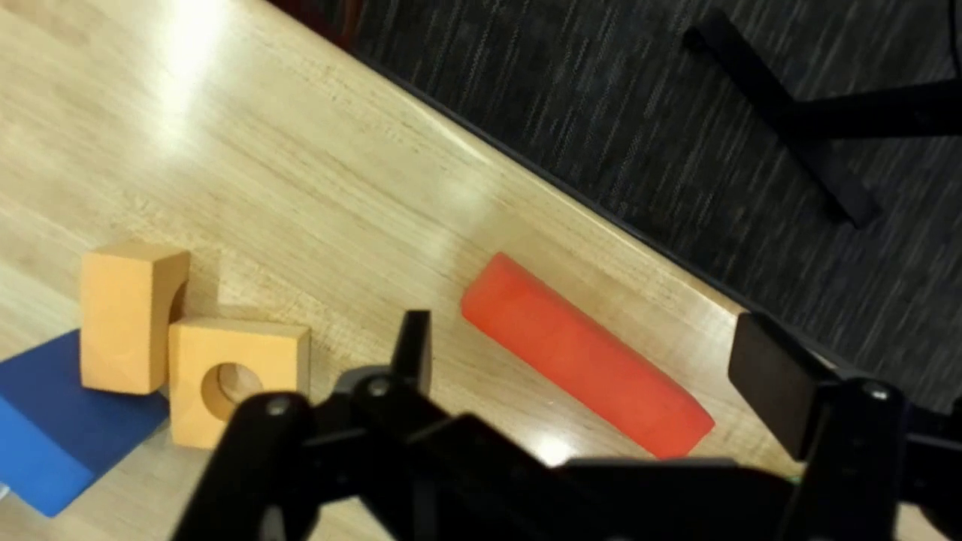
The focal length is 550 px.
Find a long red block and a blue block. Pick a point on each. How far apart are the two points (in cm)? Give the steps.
Long red block: pixel (586, 360), depth ≈ 30.0 cm
Blue block: pixel (68, 421), depth ≈ 28.3 cm
Difference across the image ≈ 27.1 cm
Depth difference = 30.0 − 28.3 = 1.7 cm
Total distance = √(difference across the image² + depth difference²) = √(27.1² + 1.7²) = 27.2 cm
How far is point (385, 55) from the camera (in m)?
1.32
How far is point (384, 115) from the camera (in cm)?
31.5
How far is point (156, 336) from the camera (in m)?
0.31
